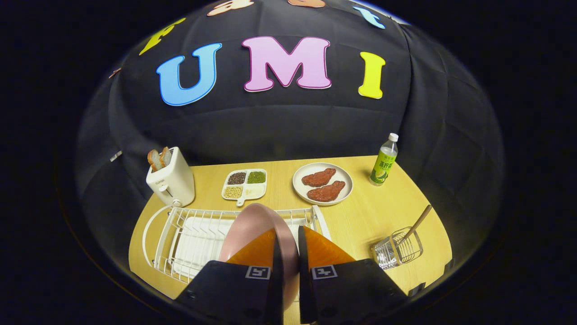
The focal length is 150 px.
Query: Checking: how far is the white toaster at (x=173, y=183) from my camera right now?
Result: 33.2cm
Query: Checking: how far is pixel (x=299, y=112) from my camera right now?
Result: 57.6cm
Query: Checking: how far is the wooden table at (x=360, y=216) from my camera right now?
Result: 37.3cm
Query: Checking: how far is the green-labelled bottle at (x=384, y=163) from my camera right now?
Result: 41.1cm
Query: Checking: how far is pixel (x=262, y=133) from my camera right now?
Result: 60.5cm
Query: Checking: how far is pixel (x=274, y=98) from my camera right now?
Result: 51.8cm
